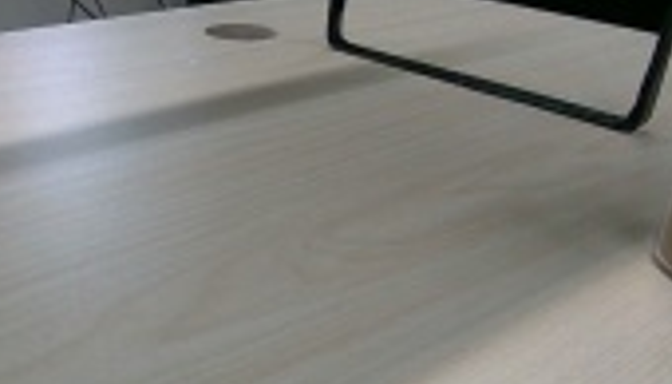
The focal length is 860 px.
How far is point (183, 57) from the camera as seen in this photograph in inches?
20.43

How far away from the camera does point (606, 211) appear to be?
353 mm

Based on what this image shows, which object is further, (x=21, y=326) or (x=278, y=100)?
(x=278, y=100)

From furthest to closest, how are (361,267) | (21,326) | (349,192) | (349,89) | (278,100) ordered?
(349,89), (278,100), (349,192), (361,267), (21,326)

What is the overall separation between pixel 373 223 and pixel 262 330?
0.09 m

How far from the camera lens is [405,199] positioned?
346 millimetres

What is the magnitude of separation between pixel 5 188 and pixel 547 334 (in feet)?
0.67

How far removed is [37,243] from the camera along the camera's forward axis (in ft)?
0.92

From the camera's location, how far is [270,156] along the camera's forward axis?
37.6 cm

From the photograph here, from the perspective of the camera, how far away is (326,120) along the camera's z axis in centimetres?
42.8

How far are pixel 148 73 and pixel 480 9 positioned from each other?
314 mm

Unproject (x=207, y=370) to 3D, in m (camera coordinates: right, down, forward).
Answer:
(-0.034, 0.047, 0.224)

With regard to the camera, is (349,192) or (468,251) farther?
(349,192)

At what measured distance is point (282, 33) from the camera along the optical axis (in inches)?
23.40

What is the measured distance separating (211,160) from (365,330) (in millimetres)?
142

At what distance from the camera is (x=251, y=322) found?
24.9cm

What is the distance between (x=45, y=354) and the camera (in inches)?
8.77

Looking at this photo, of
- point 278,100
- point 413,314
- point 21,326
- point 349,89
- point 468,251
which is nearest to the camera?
point 21,326

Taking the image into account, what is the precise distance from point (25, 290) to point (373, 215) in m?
0.14

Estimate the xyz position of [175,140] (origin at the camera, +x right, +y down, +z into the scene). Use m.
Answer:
(-0.072, -0.023, 0.384)

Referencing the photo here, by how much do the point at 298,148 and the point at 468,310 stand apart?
5.69 inches

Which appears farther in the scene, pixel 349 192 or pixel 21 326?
pixel 349 192

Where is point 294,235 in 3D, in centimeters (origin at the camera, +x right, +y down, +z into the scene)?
(-1.5, 1.6, 30.6)
